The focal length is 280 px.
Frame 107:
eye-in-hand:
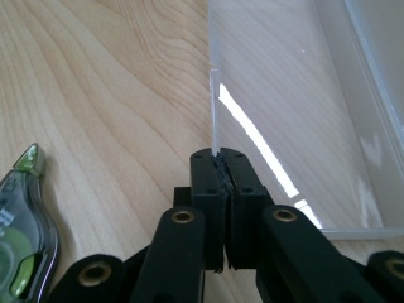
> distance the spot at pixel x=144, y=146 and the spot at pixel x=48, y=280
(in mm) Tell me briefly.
Somewhere around 66 millimetres.
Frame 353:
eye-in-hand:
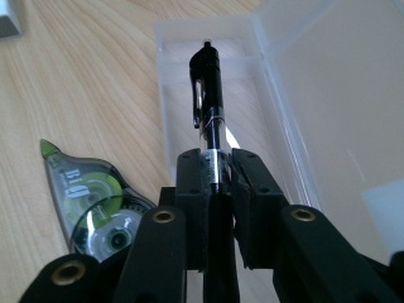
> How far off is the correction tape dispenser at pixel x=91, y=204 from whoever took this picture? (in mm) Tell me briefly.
Approximately 142 millimetres.
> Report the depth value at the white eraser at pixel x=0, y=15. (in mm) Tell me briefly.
Estimated at 193 millimetres.
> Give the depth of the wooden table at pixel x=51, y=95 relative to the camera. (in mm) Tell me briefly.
I'd say 188 millimetres.
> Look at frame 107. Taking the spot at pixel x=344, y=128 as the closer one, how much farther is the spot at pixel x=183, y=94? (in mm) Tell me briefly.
22 millimetres, approximately.
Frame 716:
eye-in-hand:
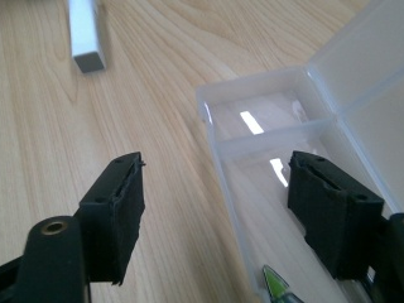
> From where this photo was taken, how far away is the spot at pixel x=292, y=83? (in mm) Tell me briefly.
194 millimetres.
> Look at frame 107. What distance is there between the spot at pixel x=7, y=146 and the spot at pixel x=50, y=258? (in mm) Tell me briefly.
That's roughly 67 millimetres.
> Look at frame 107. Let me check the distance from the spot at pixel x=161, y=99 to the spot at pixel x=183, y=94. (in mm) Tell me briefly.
About 12 millimetres apart.
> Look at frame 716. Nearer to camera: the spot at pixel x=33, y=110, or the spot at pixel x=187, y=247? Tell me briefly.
The spot at pixel x=187, y=247, it seems.
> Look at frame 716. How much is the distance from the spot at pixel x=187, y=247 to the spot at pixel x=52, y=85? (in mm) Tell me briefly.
156 millimetres
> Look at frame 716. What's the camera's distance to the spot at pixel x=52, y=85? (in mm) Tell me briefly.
Somewhere near 201 millimetres.
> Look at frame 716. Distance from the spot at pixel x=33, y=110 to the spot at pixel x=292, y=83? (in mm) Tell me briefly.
Best guess: 184 millimetres.
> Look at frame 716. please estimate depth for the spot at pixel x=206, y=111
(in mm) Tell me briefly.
It's roughly 179 millimetres from the lens.
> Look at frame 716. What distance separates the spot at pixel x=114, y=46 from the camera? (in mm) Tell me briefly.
Depth: 219 millimetres.
